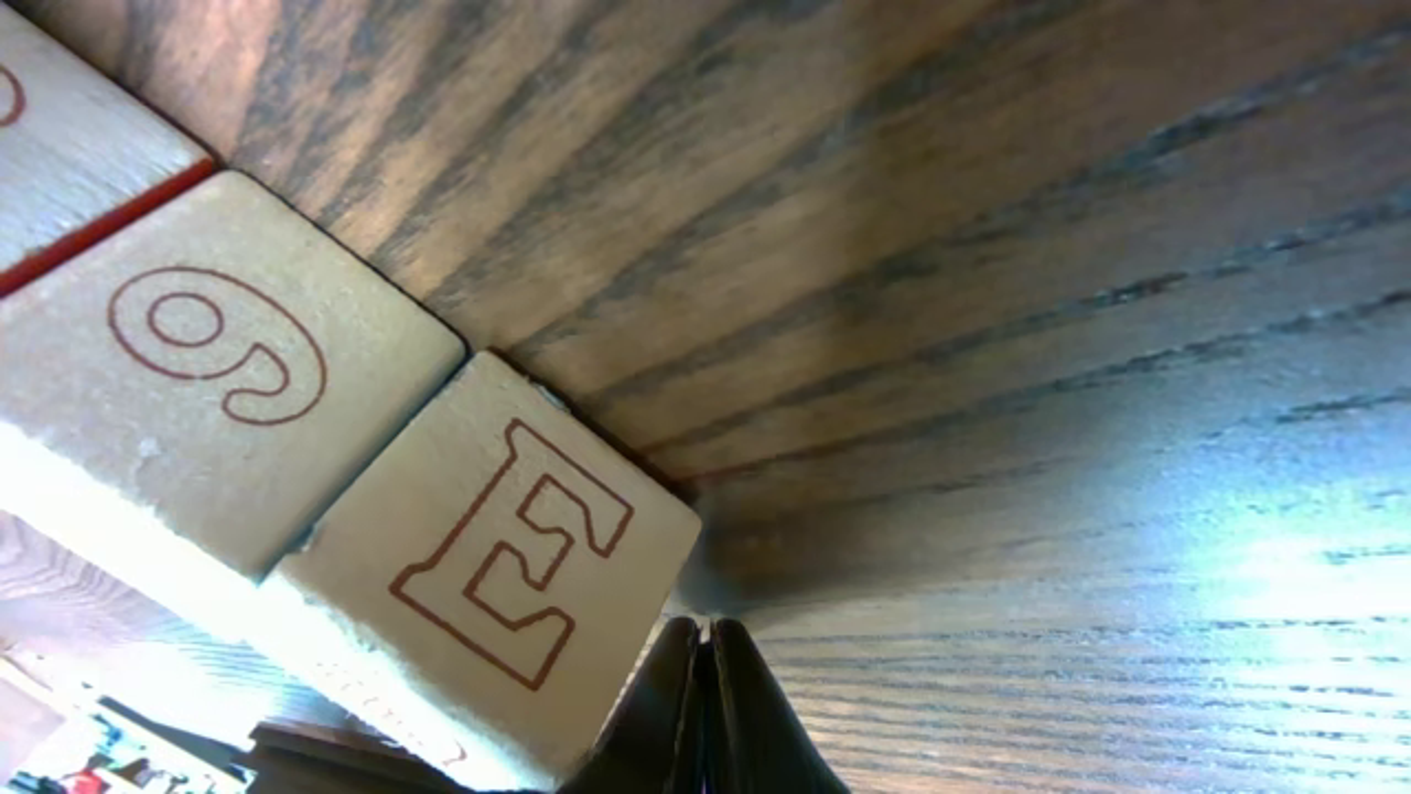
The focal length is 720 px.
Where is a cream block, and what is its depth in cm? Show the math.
Position in the image: (223, 362)
Edges: (49, 276), (330, 504)
Apparent size = sqrt((330 - 49)^2 + (504 - 276)^2) = 362 px
Real size: about 2.9 cm
Distance from the camera = focal length * real size / apparent size = 720 * 2.9 / 362 = 5.8 cm
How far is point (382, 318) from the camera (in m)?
0.07
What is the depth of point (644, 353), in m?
0.07
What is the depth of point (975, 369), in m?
0.05
